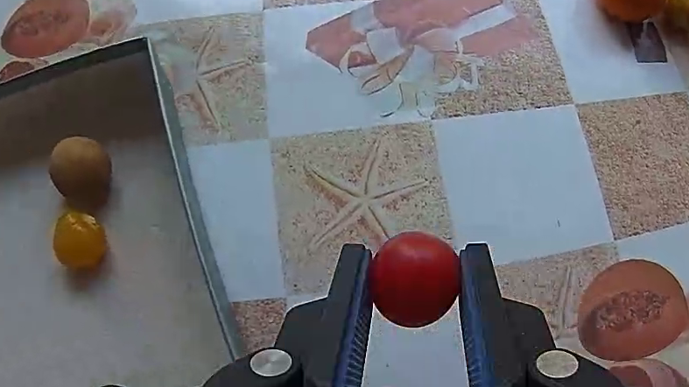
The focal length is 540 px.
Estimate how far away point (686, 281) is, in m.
0.205
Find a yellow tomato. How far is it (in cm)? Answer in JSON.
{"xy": [77, 240], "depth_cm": 16.4}
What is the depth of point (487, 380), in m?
0.075
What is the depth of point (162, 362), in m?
0.165
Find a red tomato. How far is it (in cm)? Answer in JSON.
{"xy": [412, 275], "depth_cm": 10.6}
